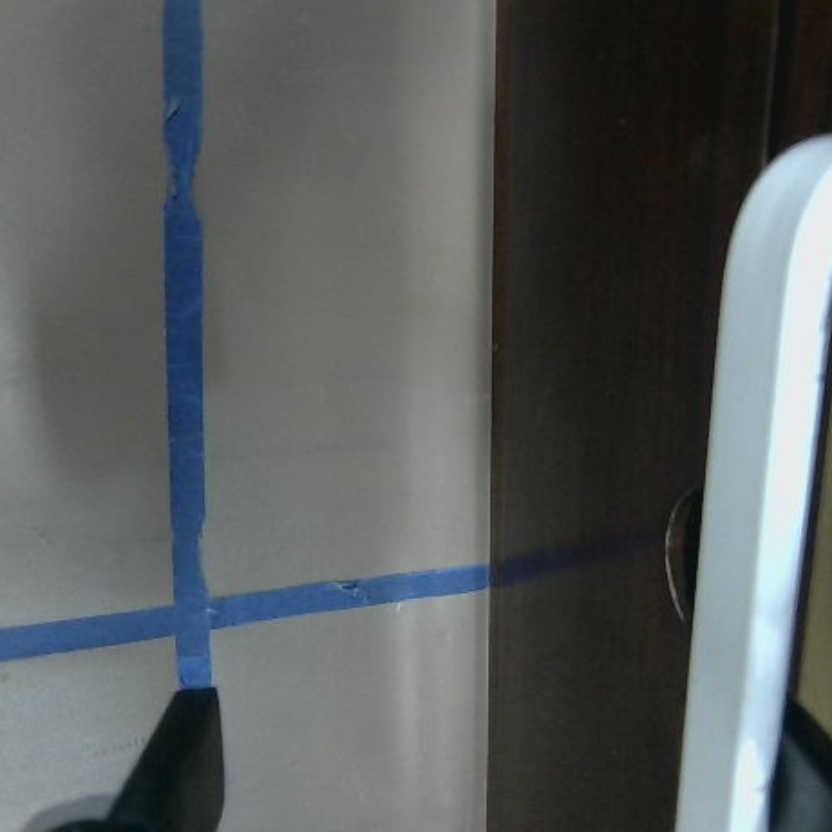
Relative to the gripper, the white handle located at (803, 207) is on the right.
